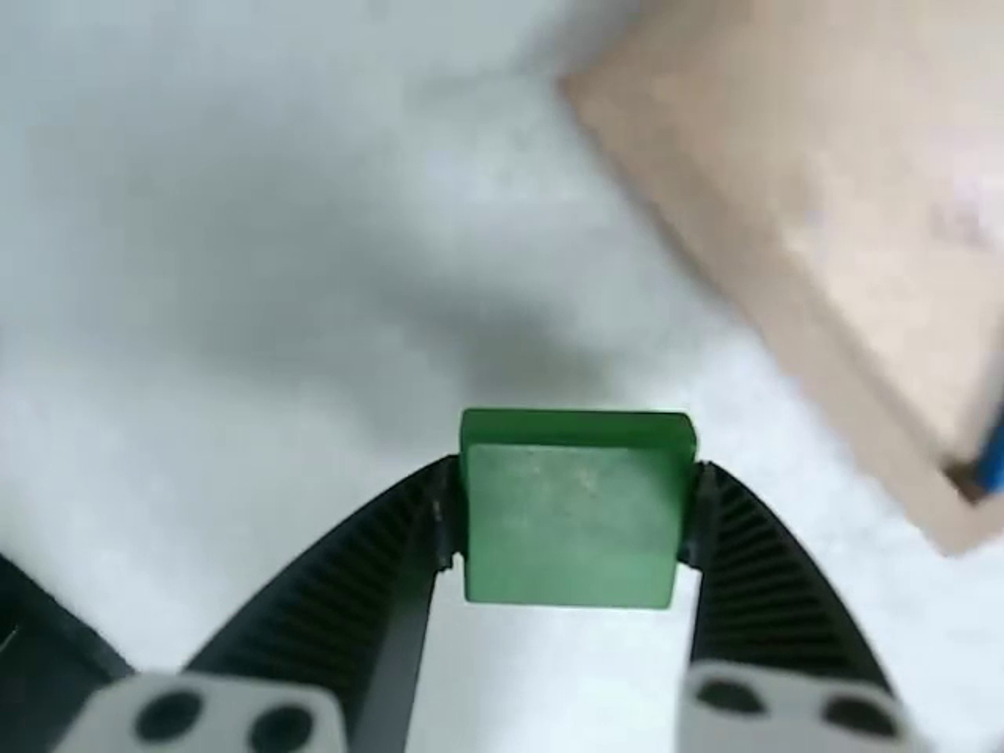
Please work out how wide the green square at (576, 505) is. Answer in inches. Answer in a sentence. The width of the green square at (576, 505) is 1.5 in.
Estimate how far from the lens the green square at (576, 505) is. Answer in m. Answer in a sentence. Looking through the camera, the green square at (576, 505) is about 0.117 m away.
